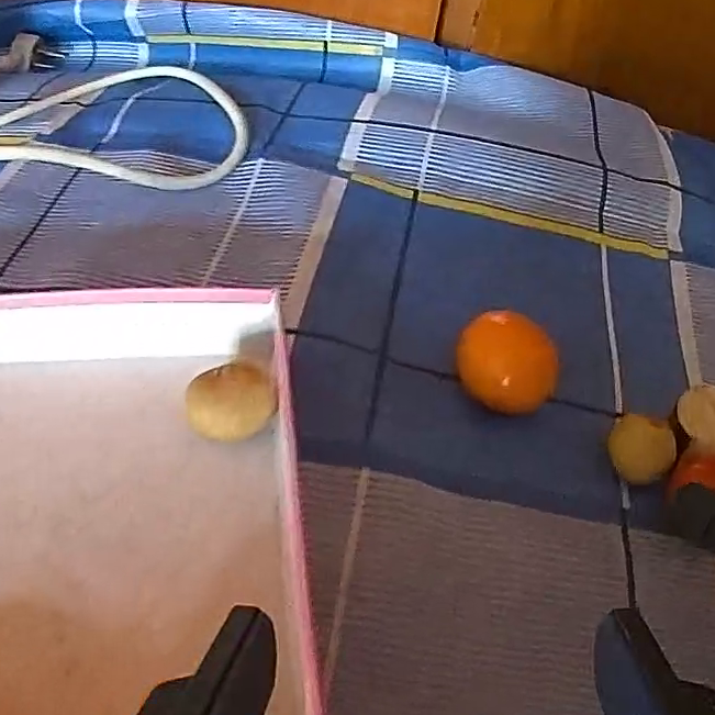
How broad is the small pale fruit at (x=643, y=446) in centimeters?
2.5cm.

Distance between the orange at (x=507, y=362) and the small pale fruit at (x=643, y=446) please
Use centimeters.
5.6cm.

I'm curious how wide the orange at (x=507, y=362) is. Use centimeters.
3.6cm.

How far does the small pale fruit at (x=643, y=446) lie from the point of view of this shot in centimeters?
23.0cm.

What depth would a depth sensor at the camera report for the orange at (x=507, y=362) in centimeters?
23.1cm.

